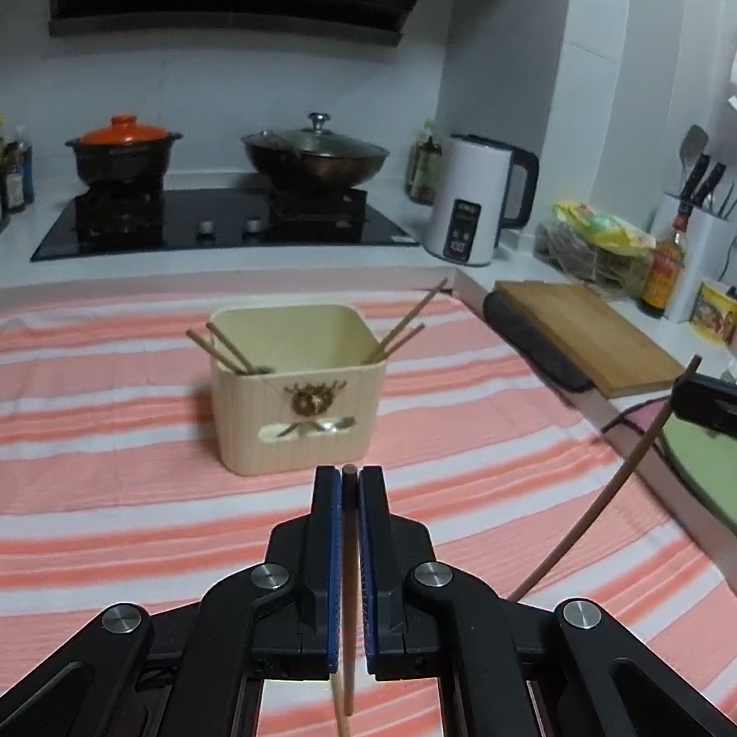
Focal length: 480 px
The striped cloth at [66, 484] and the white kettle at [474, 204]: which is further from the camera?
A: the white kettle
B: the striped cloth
A

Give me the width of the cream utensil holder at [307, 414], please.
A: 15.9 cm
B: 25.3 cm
A

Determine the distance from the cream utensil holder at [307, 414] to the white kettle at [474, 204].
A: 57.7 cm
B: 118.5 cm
A

